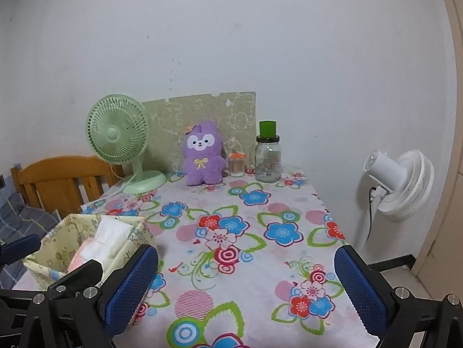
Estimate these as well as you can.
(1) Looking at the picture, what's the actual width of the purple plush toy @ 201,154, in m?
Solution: Probably around 0.133 meters.
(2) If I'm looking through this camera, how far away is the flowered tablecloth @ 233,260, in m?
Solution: About 0.371 meters.
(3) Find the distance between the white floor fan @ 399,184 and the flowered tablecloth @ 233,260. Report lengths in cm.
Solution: I'd say 65.7 centimeters.
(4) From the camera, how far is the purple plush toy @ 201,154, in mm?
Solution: Around 674 millimeters.
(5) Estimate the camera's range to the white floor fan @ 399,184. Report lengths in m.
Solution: It's 0.633 meters away.
